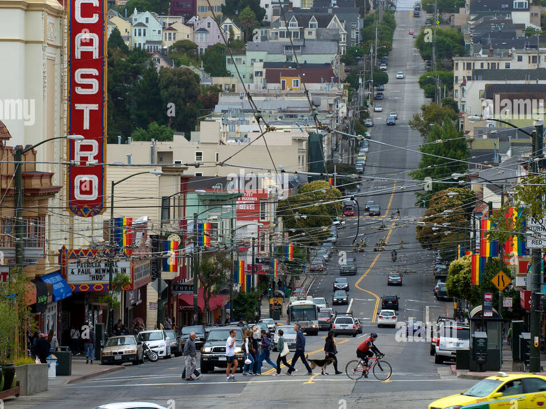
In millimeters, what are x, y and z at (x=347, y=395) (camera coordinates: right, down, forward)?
(1995, 5107, 28406)

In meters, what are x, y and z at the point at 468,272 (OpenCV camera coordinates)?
(12.21, 4.29, 66.60)

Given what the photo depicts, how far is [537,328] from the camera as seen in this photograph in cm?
3479

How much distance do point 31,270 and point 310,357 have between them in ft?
39.1

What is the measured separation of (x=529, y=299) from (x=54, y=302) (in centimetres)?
2204

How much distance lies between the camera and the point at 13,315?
29332 mm

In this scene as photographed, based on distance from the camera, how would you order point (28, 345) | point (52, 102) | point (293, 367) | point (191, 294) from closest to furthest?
point (293, 367)
point (28, 345)
point (52, 102)
point (191, 294)

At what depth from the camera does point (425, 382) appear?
32.3 meters

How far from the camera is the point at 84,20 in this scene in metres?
48.4

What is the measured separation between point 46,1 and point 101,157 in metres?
7.34

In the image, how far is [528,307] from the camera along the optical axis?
4905 cm

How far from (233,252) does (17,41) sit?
3211 cm

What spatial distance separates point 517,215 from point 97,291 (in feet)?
69.6

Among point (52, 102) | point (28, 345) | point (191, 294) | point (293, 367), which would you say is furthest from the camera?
point (191, 294)

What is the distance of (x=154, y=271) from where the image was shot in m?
62.7

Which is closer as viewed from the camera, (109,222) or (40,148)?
(40,148)

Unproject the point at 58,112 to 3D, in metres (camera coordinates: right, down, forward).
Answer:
(-9.92, -4.25, 48.95)

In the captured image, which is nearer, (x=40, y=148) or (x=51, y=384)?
(x=51, y=384)

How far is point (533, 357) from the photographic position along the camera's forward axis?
113 feet

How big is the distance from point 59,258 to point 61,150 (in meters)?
5.16

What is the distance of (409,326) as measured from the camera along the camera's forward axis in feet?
224

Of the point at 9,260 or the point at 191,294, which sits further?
the point at 191,294

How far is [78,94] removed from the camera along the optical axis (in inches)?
1910
